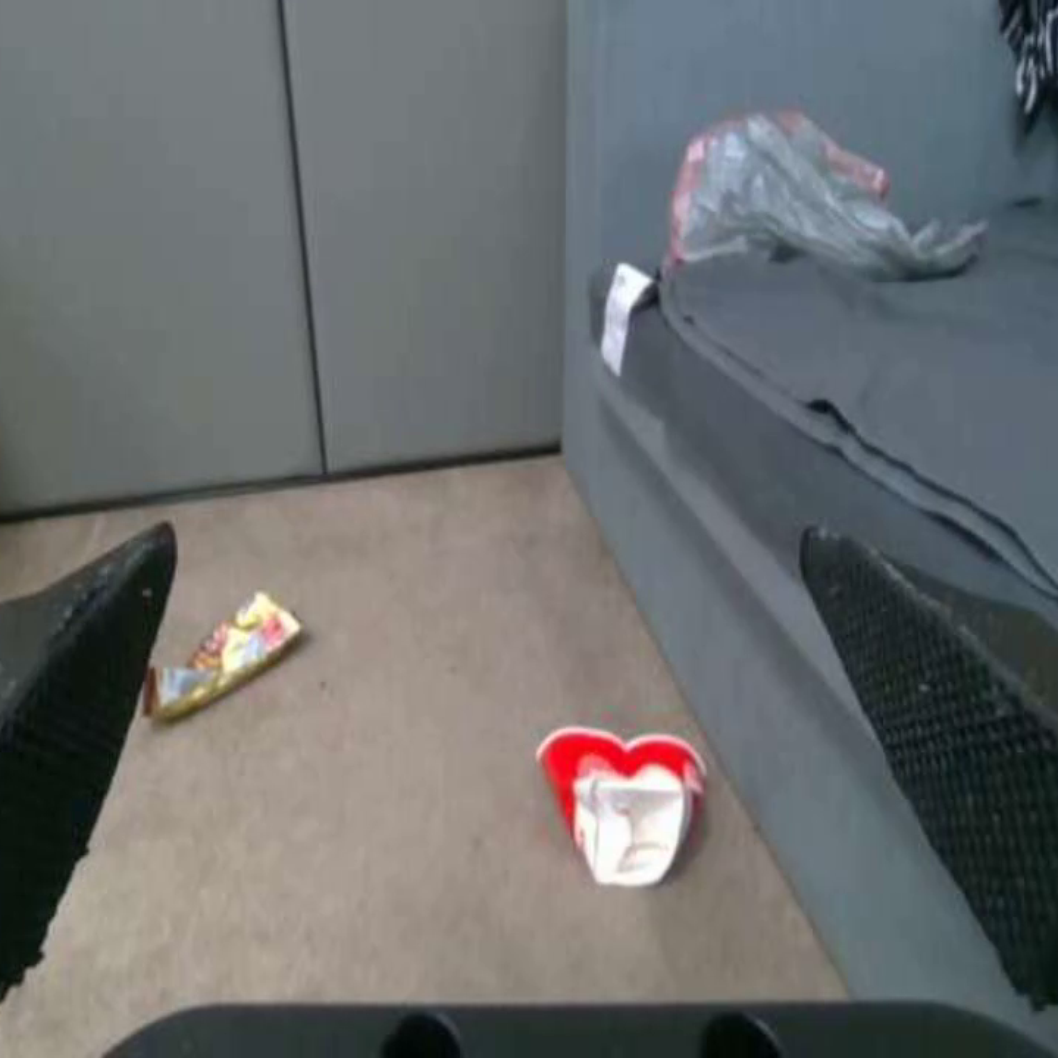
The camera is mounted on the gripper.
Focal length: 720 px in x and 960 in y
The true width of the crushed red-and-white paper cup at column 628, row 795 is 12.8 centimetres.
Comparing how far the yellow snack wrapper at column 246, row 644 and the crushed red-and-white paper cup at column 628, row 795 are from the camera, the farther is the yellow snack wrapper.
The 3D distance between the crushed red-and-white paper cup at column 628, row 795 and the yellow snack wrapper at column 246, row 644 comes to 50.7 centimetres.
